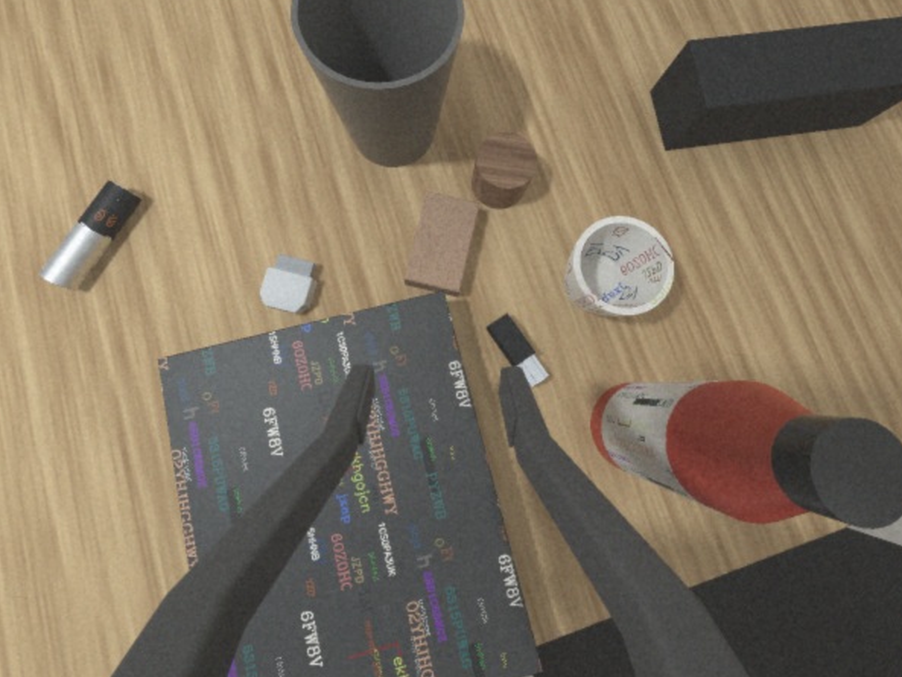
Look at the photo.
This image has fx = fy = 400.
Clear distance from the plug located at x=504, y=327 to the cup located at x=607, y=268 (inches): 1.4
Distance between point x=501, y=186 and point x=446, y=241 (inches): 1.7
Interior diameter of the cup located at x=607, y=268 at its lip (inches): 1.8
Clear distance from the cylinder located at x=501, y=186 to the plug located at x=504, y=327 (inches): 2.7
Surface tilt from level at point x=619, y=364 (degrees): 0
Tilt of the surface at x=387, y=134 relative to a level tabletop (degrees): 82
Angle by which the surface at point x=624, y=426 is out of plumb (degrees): 0
